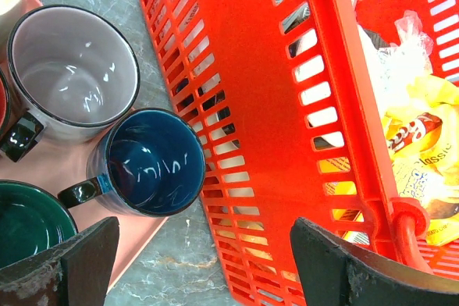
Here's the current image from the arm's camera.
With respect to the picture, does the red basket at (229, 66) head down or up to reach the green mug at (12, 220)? Down
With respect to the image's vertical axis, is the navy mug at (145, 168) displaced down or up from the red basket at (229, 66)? Down
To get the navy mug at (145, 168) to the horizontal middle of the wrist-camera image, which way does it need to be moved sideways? Right
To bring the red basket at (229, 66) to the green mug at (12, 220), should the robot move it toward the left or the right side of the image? Left
